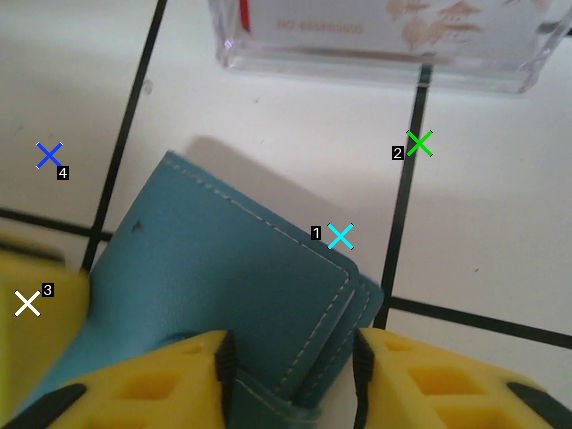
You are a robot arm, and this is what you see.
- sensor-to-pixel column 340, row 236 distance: 5 in
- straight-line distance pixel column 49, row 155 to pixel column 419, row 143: 5 in
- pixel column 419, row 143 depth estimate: 5 in
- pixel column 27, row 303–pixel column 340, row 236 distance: 3 in
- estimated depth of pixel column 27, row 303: 3 in
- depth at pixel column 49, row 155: 5 in
